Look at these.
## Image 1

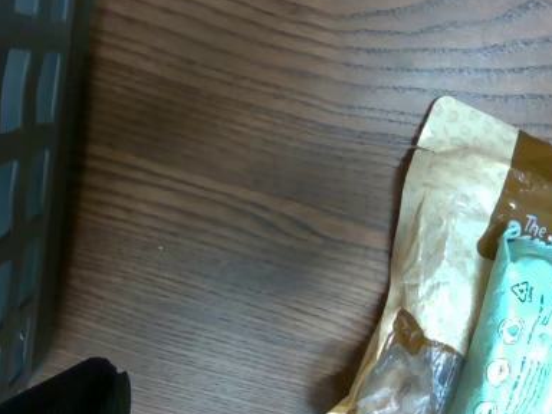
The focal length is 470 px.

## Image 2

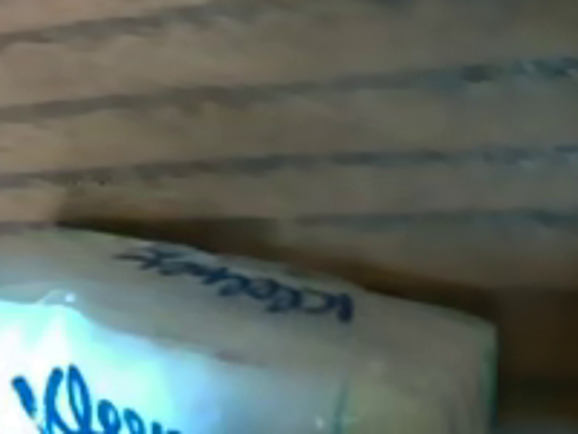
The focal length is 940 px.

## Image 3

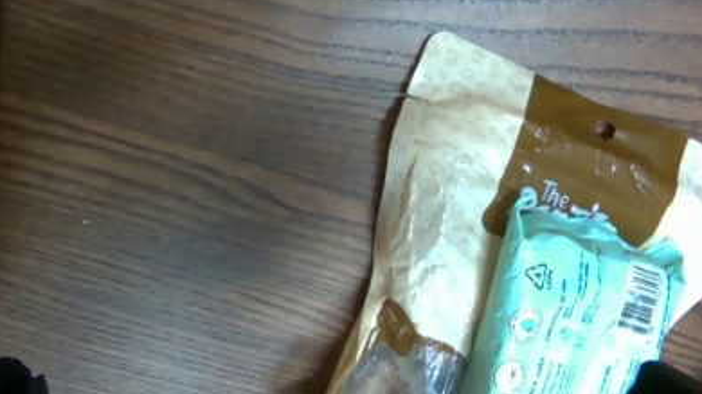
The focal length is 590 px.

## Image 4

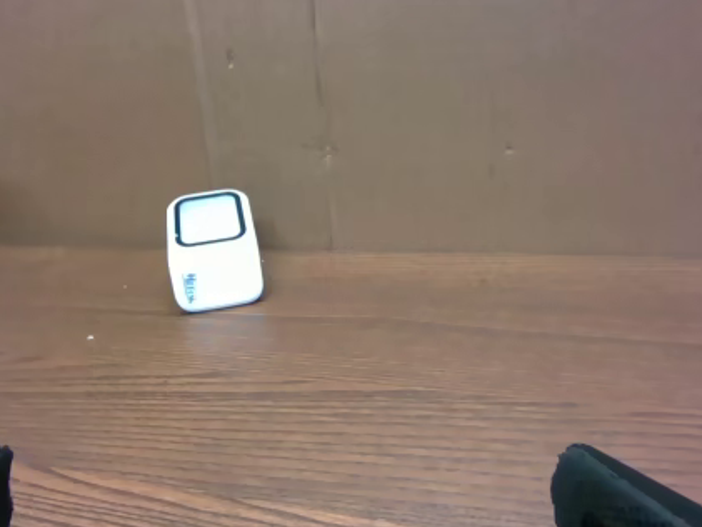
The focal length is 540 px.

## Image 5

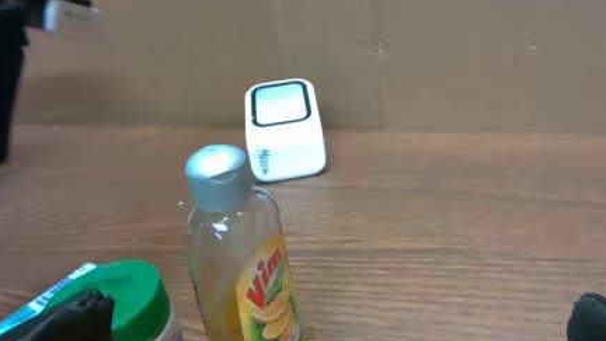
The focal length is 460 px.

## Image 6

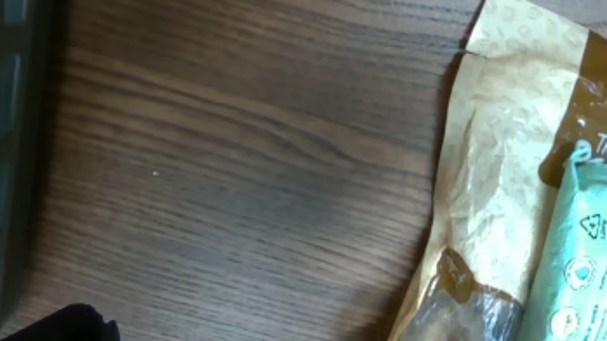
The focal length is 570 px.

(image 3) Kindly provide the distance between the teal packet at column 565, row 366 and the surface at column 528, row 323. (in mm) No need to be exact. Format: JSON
{"answer_mm": 24}
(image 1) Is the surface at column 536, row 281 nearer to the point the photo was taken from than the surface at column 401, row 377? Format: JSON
{"answer": true}
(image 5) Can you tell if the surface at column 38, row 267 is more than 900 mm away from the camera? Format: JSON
{"answer": false}
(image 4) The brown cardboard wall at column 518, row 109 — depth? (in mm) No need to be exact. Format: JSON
{"answer_mm": 559}
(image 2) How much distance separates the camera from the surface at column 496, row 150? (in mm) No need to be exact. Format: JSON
{"answer_mm": 88}
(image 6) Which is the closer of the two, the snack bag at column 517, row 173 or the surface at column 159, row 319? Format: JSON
{"answer": "snack bag at column 517, row 173"}
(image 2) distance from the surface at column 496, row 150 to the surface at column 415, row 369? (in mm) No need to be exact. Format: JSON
{"answer_mm": 24}
